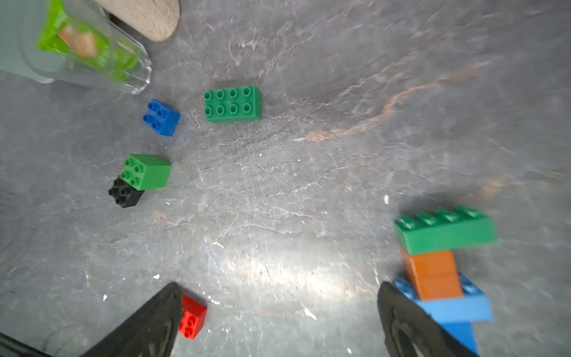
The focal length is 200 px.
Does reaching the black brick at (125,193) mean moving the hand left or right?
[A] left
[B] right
[A]
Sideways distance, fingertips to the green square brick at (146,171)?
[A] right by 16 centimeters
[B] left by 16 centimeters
[B]
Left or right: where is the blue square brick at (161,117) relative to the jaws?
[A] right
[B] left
[B]
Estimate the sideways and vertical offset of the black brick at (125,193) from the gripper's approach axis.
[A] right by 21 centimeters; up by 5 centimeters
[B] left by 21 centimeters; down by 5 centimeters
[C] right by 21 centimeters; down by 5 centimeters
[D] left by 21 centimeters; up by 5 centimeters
[B]
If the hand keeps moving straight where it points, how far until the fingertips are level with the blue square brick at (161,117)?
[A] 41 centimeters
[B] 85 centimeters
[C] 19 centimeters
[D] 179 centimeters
[C]
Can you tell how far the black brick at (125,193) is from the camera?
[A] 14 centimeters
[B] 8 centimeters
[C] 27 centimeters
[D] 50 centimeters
[C]
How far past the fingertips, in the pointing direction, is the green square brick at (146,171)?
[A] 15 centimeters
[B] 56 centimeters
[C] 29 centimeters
[A]
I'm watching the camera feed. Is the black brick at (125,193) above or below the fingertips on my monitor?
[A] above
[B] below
[A]
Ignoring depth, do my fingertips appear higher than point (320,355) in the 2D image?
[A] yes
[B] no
[A]
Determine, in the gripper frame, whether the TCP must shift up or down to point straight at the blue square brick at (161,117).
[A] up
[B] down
[A]
